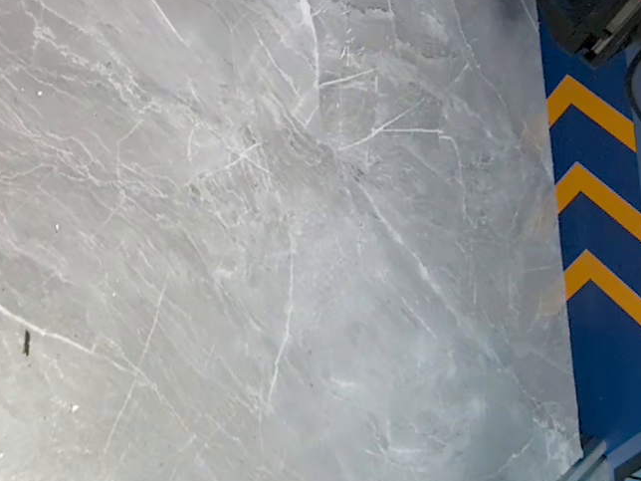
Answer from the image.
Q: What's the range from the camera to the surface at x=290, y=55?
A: About 392 mm.
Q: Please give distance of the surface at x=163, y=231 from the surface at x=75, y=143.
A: About 62 mm.
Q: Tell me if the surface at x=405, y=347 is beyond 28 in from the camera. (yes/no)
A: No.
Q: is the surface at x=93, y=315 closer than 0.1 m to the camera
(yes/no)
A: No.
